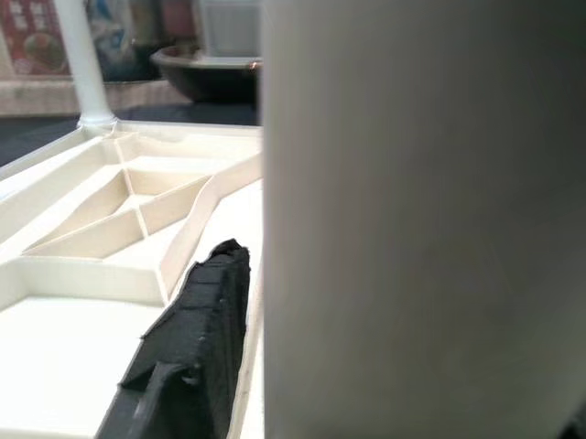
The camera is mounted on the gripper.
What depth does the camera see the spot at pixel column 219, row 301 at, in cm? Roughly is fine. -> About 7 centimetres from the camera.
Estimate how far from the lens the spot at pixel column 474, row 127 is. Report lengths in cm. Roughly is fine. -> The camera is 5 centimetres from the spot at pixel column 474, row 127.
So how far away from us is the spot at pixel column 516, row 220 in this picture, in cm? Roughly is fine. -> About 5 centimetres from the camera.
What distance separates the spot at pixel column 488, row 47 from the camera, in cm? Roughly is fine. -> Somewhere near 5 centimetres.
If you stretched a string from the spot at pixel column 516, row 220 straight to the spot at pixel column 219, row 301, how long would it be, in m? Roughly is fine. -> Just about 0.05 metres.
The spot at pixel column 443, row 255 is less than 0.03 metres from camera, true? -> Nope
